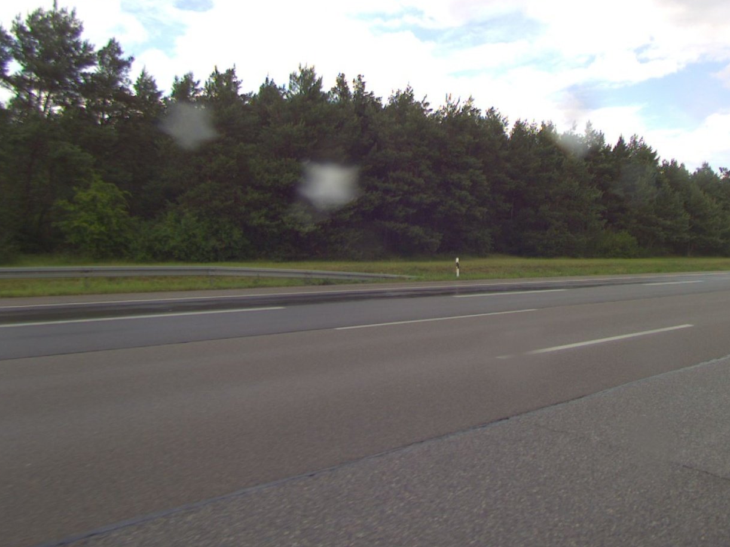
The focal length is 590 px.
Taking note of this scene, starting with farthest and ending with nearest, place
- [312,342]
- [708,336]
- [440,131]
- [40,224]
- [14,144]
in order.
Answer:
1. [440,131]
2. [40,224]
3. [14,144]
4. [708,336]
5. [312,342]

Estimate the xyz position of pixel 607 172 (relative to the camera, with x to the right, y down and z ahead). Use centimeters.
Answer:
(2928, -1175, 6969)

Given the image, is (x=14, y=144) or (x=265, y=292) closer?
(x=265, y=292)

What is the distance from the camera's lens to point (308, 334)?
32.6 feet

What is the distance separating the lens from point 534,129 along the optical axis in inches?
2721

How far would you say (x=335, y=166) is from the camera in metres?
37.5

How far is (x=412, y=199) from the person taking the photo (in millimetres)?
41029

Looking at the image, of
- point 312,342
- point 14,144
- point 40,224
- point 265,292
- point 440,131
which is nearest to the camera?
point 312,342

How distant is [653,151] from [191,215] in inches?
2250

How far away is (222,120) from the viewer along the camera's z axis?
3472 centimetres

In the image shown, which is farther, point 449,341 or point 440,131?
point 440,131

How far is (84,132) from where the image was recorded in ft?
107

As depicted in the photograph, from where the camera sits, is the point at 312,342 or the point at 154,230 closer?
the point at 312,342

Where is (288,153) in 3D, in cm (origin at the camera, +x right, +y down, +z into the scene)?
(-495, -754, 3865)

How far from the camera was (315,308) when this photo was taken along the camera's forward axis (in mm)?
13907

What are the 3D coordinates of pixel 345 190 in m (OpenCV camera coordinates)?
(-1.23, -5.22, 38.84)

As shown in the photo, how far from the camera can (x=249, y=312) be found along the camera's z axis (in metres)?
12.9

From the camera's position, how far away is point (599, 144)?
64.8 meters

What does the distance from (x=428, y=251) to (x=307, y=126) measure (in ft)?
39.1

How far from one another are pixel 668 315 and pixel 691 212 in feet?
217

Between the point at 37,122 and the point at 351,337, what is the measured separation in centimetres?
2817

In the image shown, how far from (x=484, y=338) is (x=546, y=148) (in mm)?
57188

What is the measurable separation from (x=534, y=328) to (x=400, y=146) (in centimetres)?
3661
